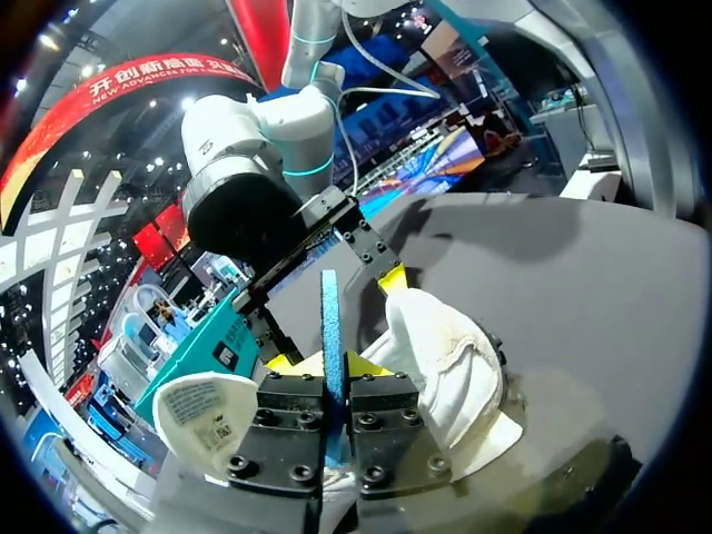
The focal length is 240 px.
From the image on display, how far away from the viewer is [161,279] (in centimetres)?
453.5

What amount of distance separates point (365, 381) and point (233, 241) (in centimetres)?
12.6

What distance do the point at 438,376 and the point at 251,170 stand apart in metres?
0.14

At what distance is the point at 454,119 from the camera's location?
2.65 metres

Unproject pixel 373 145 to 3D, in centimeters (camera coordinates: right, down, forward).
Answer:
(26.5, -127.1, 223.8)

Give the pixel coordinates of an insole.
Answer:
(330, 323)

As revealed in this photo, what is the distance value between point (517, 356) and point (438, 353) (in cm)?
11.6

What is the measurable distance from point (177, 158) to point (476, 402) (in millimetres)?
6465

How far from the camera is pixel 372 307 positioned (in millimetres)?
360

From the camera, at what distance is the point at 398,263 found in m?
0.15

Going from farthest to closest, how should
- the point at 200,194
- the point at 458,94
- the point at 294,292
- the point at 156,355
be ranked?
the point at 156,355
the point at 458,94
the point at 294,292
the point at 200,194

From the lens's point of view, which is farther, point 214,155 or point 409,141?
point 409,141

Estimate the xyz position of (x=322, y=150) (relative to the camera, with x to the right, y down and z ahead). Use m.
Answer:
(-0.036, -0.160, 0.297)

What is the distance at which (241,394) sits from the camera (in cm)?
11.1

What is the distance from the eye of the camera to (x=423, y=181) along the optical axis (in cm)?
232.0

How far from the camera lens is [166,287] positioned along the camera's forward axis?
4.56 m

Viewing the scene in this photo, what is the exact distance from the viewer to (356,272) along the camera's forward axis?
527 millimetres

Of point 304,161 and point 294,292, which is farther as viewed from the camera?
point 294,292
